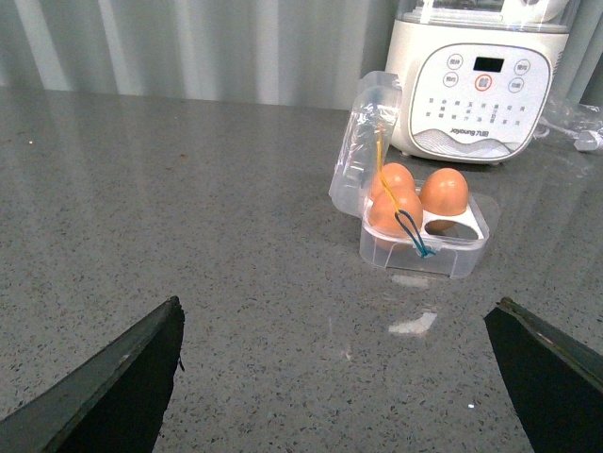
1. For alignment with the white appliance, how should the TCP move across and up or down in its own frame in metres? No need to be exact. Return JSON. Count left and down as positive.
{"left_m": -0.19, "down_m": -0.02}
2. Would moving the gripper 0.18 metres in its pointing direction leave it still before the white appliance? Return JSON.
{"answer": true}
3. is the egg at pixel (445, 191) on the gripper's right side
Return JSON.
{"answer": true}
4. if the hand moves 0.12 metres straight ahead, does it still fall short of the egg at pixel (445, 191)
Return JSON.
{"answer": true}
